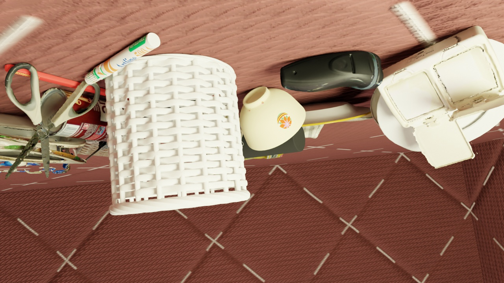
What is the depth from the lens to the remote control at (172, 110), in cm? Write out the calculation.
Opposite edges: (146, 107), (194, 105)
True span across the line of sight ≈ 9.0 cm
Span in the image = √((194 − 146)² + (107 − 105)²) = 48 px
Focal length ≈ 360 px
Distance = focal length × true span / span in the image = 360 × 9.0 / 48 = 67.5 cm
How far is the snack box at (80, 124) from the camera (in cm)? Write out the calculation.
Opposite edges: (41, 112), (106, 112)
True span across the line of sight ≈ 10.2 cm
Span in the image = 106 − 41 = 65 px
Distance = focal length × true span / span in the image = 360 × 10.2 / 65 = 56.5 cm
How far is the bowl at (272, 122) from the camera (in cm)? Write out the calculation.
Opposite edges: (239, 118), (305, 118)
True span across the line of sight ≈ 11.3 cm
Span in the image = 305 − 239 = 66 px
Distance = focal length × true span / span in the image = 360 × 11.3 / 66 = 61.6 cm
